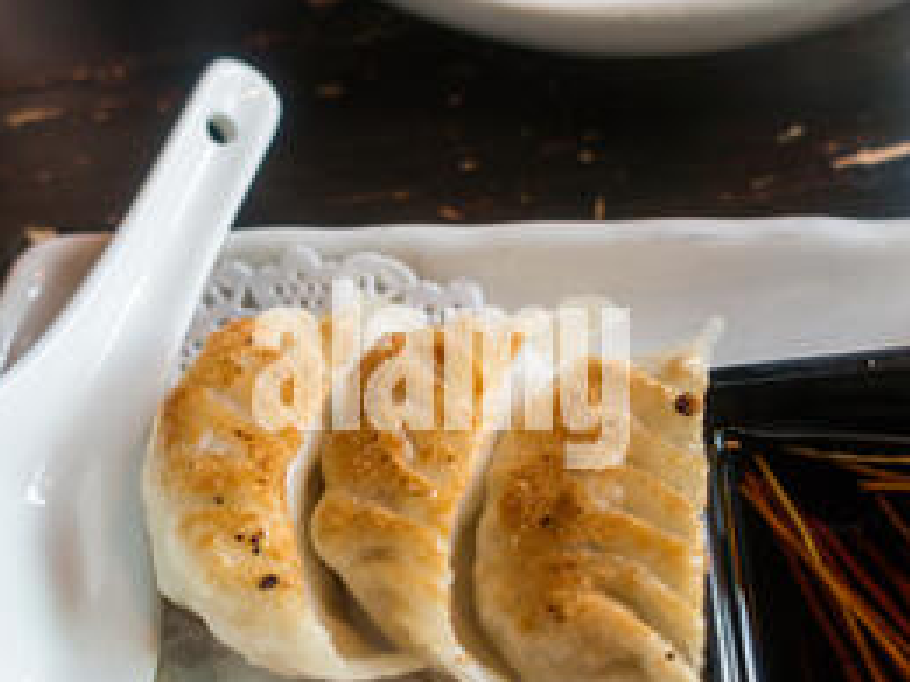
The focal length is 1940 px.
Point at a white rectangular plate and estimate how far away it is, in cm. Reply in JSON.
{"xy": [663, 302], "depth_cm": 32.6}
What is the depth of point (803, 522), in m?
0.294
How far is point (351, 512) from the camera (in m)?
0.278
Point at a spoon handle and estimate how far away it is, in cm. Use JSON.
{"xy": [173, 229], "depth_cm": 32.9}
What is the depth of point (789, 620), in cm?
28.6
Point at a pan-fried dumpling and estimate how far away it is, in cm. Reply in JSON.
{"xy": [607, 568], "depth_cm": 27.2}
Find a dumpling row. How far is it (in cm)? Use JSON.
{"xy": [453, 536], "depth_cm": 28.0}
